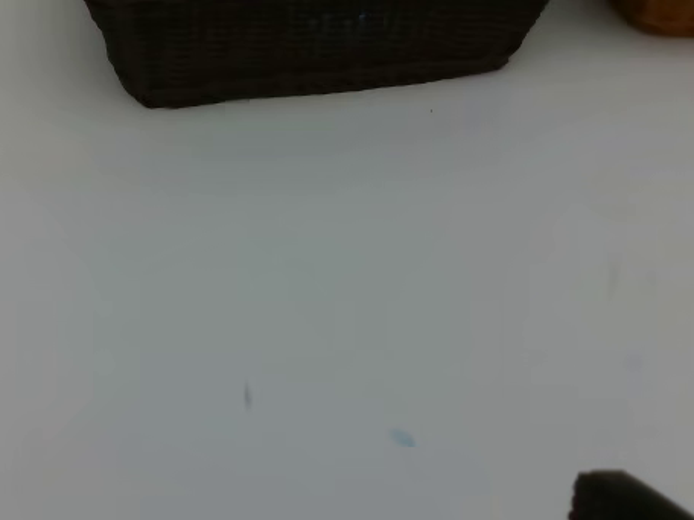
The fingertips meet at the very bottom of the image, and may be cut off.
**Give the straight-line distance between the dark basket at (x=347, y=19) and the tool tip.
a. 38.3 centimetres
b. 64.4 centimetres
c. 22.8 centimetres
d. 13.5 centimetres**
a.

